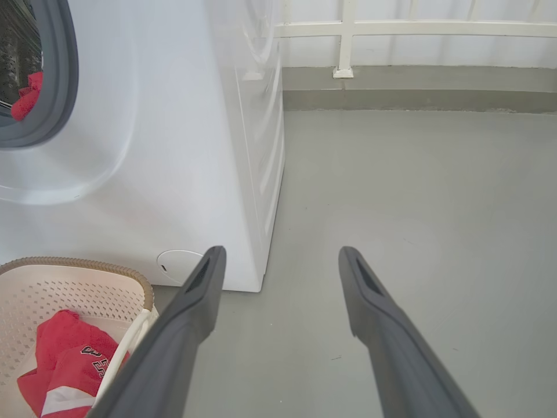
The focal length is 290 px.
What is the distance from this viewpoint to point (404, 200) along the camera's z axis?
624 mm

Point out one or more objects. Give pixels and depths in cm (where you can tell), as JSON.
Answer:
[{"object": "washing machine", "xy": [151, 151], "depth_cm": 27.9}, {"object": "white rail", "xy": [454, 29], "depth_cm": 84.0}, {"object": "grey rubber ring", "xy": [68, 87]}]

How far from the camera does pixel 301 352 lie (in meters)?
0.42

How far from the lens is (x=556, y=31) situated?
82.0 cm

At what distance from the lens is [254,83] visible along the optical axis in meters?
0.33

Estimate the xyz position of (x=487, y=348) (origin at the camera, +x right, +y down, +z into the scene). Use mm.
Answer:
(297, 198, 399)

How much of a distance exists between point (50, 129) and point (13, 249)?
306 mm

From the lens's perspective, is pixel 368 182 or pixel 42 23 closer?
pixel 42 23

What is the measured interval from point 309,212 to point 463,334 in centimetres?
33.6

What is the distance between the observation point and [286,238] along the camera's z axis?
0.56 meters

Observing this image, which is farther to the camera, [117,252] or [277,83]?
[277,83]

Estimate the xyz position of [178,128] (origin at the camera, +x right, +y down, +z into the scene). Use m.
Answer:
(-0.092, -0.074, 0.257)

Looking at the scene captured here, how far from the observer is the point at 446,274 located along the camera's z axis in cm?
48.8

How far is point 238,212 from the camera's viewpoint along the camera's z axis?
0.33 meters

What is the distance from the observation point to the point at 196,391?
0.38 metres

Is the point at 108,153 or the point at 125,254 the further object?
the point at 125,254

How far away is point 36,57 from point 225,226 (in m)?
0.54

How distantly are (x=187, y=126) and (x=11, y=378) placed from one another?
48.1 centimetres
